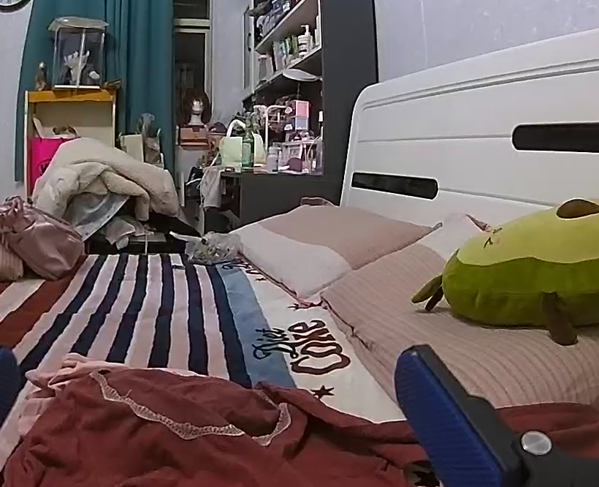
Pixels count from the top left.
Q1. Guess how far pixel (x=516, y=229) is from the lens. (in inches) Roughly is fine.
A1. around 25 inches

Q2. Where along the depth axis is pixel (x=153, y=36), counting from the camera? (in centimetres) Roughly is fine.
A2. around 283 centimetres

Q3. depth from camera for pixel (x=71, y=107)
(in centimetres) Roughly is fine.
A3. around 265 centimetres

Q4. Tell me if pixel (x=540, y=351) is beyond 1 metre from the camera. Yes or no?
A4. no

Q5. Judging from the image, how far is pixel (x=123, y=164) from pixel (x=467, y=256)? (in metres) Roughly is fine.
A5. around 1.70 metres

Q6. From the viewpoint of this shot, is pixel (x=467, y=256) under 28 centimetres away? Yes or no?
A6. no

